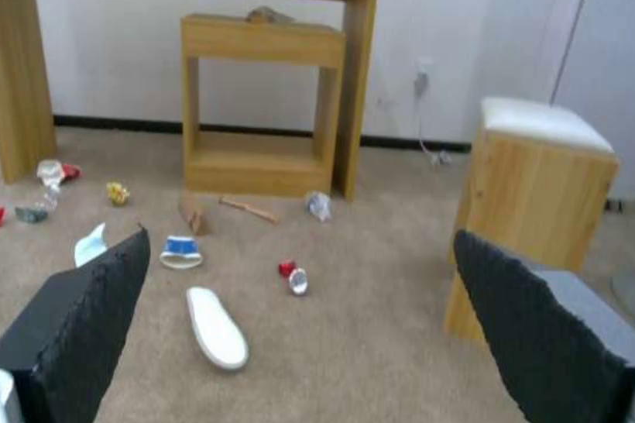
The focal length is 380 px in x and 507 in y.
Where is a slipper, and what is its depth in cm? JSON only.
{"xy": [222, 343], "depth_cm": 81.9}
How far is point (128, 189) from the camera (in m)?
1.461
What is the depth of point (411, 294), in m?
1.079
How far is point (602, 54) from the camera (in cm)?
121.6
